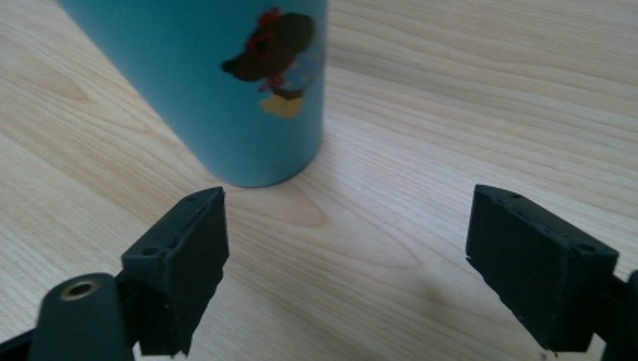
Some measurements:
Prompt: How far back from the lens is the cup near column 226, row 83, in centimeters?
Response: About 9.1 centimeters.

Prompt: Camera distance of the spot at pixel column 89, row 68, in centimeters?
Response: About 19.8 centimeters.

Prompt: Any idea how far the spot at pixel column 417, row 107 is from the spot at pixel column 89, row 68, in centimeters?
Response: About 19.5 centimeters.

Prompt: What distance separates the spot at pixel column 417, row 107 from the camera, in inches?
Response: About 6.4 inches.

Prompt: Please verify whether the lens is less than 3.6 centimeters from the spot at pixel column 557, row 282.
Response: No.

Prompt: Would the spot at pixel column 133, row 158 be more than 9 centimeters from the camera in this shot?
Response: Yes.

